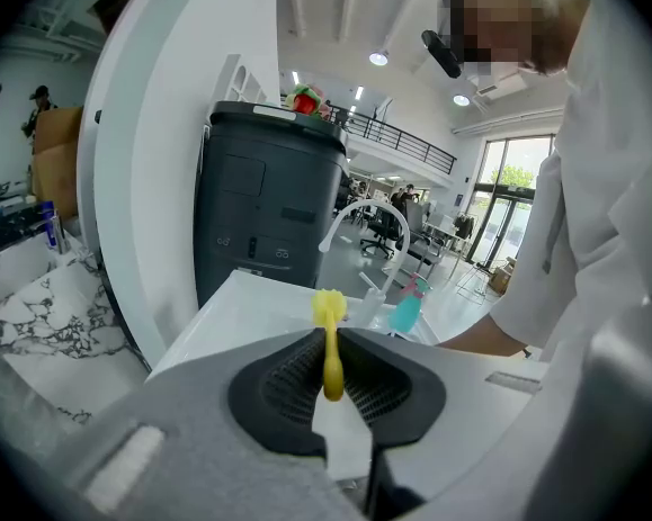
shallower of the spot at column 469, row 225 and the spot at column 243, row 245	The spot at column 243, row 245
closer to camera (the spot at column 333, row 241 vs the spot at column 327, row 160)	The spot at column 327, row 160
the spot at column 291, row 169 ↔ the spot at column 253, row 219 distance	22 cm
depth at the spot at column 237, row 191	51 cm
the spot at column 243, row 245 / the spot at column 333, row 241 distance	224 cm
